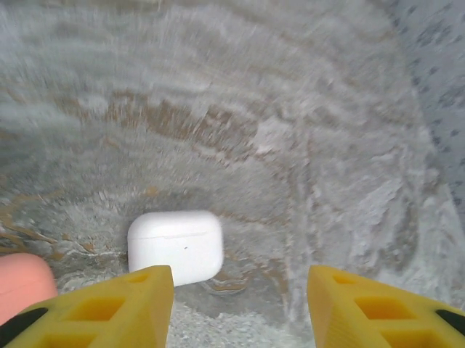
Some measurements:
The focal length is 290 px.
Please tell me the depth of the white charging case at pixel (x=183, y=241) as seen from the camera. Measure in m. 0.17 m
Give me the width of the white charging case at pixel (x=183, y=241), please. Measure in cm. 6 cm
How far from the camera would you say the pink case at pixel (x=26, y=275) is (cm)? 12 cm
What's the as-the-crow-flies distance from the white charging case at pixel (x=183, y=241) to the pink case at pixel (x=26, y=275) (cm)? 8 cm
